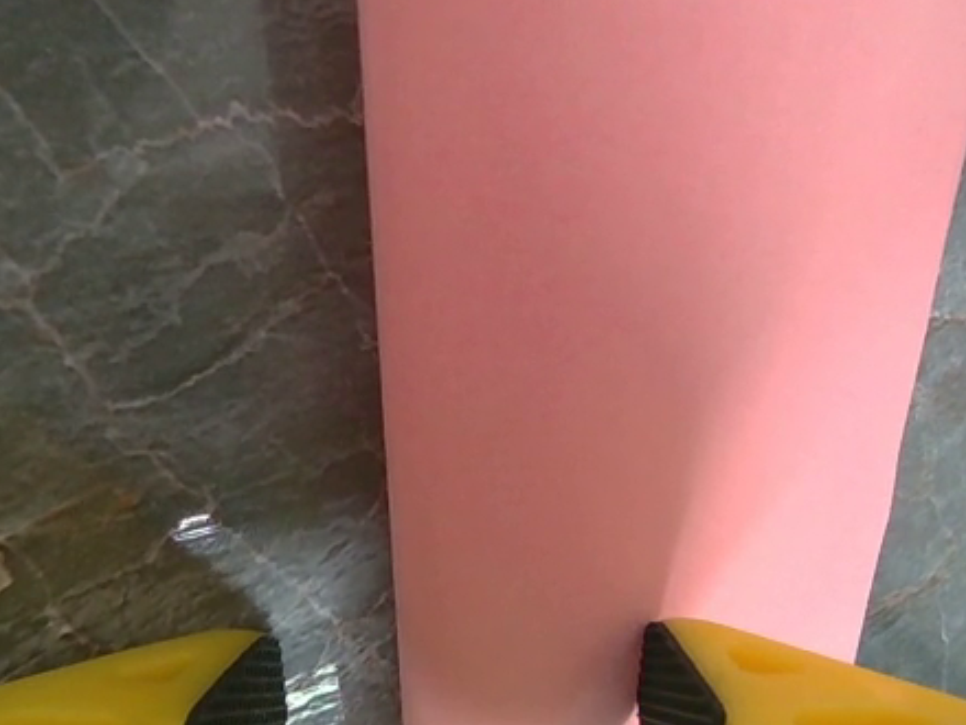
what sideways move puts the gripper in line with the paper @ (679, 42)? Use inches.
right 0.7in
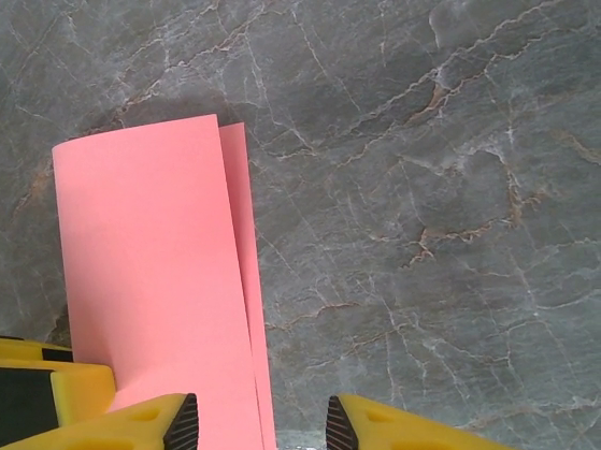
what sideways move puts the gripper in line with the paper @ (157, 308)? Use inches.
left 1.8in
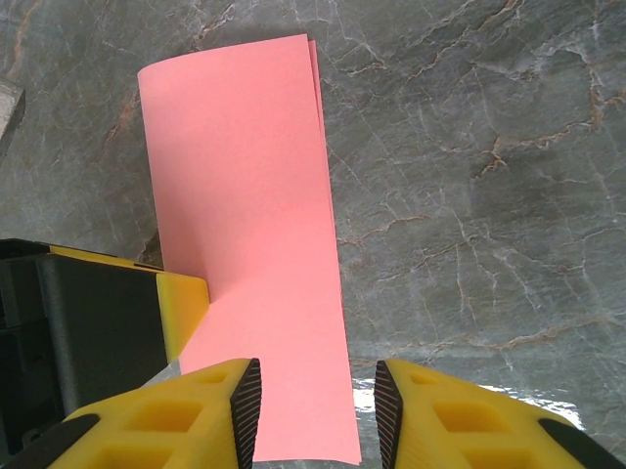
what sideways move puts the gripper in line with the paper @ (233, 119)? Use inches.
left 1.5in
